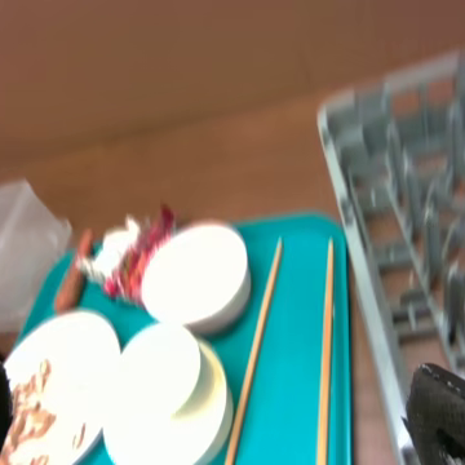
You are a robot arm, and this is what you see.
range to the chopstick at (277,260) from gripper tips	37 centimetres
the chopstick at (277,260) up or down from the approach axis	down
